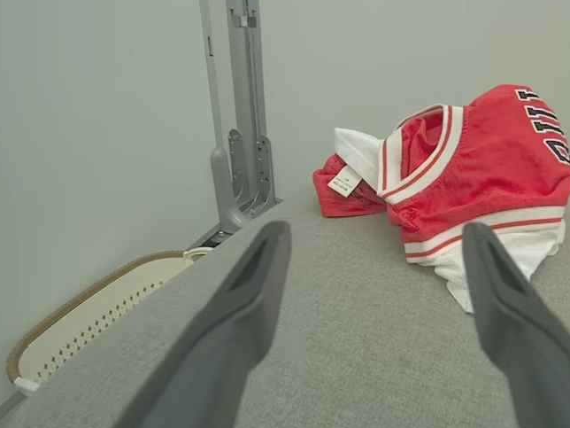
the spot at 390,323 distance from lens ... 278 mm
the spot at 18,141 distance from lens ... 544 mm
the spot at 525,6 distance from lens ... 584 mm
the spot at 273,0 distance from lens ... 766 mm
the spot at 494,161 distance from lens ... 315 mm
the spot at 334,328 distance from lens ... 281 mm
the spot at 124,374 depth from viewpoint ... 260 mm
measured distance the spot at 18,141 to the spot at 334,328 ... 452 mm
